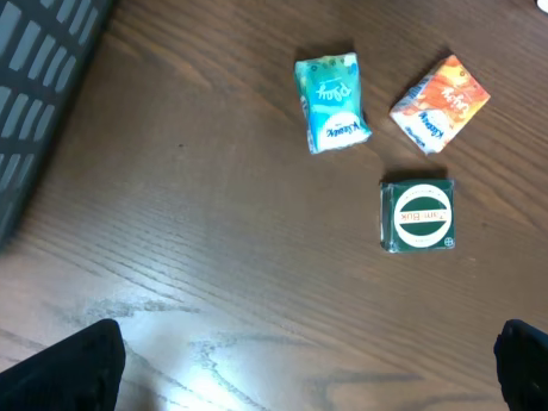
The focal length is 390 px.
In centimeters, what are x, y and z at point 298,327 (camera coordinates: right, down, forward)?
(2.3, 11.2, 35.4)

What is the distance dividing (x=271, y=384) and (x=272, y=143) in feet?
0.72

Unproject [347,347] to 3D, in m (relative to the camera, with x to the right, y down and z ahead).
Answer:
(0.069, 0.134, 0.360)

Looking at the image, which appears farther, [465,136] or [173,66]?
[465,136]

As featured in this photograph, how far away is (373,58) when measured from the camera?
1.135 feet

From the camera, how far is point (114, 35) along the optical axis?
325 mm

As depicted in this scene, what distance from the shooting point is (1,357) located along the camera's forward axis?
33.2 cm

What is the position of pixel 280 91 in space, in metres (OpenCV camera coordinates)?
(0.006, -0.100, 0.340)

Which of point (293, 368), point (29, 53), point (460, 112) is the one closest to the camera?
point (29, 53)

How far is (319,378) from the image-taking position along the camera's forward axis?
359 mm

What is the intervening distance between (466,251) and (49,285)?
375 mm

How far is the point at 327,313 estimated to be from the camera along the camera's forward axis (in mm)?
356

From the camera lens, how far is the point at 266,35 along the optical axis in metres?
0.34

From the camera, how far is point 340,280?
0.35 metres

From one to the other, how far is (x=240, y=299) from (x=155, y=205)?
10.9 cm

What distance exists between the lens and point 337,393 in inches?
14.24

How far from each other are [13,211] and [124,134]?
9.7 centimetres

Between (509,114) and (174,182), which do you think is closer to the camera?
(174,182)

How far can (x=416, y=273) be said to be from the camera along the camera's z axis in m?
0.36

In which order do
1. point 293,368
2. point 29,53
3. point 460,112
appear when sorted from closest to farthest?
1. point 29,53
2. point 460,112
3. point 293,368

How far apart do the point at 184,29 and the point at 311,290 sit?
0.25m

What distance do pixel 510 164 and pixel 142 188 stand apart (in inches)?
13.67

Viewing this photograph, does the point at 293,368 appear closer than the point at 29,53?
No
